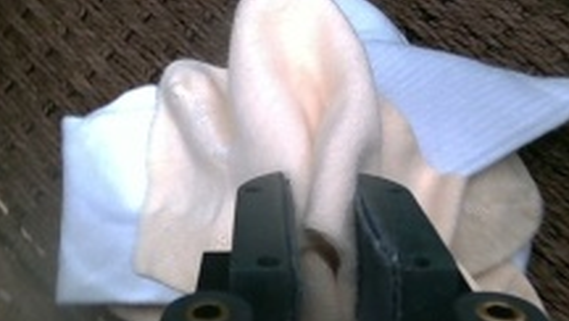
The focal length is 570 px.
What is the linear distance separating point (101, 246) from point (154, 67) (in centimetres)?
8.7

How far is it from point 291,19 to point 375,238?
82 millimetres

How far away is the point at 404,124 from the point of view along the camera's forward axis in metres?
0.184

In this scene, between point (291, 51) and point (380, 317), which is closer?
point (380, 317)

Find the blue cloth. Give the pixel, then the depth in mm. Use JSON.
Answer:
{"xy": [475, 101], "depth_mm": 196}

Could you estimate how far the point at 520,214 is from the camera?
7.56 inches

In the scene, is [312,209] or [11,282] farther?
[11,282]

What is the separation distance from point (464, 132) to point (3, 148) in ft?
0.648

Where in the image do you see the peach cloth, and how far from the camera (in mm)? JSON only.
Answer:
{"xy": [291, 80], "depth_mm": 141}

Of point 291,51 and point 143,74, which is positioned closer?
point 291,51

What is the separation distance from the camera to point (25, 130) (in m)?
0.257

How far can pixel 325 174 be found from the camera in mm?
113

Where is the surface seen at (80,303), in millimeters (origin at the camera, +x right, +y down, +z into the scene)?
(-75, 53, 205)

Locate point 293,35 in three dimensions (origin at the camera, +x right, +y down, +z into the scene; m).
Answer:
(0.002, -0.032, 0.150)

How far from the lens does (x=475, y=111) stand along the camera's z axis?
0.636 ft

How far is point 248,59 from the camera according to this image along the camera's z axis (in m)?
0.144

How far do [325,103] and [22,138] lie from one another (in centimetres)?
17.7

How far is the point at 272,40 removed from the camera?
148mm

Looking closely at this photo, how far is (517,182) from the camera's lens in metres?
0.196
